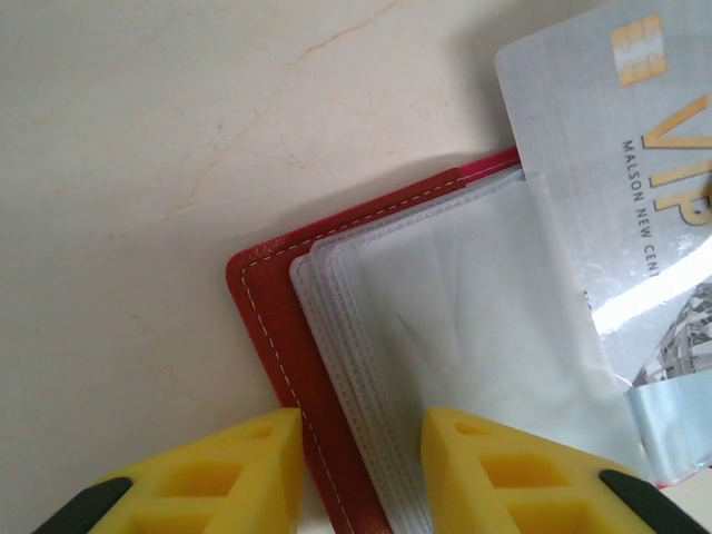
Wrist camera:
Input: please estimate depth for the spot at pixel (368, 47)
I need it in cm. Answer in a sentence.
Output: The estimated depth of the spot at pixel (368, 47) from the camera is 9.7 centimetres.
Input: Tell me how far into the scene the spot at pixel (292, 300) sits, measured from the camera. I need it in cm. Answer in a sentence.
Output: The distance from the camera to the spot at pixel (292, 300) is 9.4 centimetres.
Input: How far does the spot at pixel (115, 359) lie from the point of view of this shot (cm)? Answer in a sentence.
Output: The spot at pixel (115, 359) appears at a camera distance of 8.8 centimetres.
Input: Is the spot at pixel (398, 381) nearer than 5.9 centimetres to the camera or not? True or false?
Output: False
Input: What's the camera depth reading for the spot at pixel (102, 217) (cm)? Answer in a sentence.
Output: The camera is separated from the spot at pixel (102, 217) by 8.6 centimetres.
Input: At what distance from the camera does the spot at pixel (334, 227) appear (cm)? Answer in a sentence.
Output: The camera sees the spot at pixel (334, 227) at a depth of 9.6 centimetres.
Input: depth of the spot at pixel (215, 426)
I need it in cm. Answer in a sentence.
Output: Measured from the camera, the spot at pixel (215, 426) is 9.4 centimetres away.
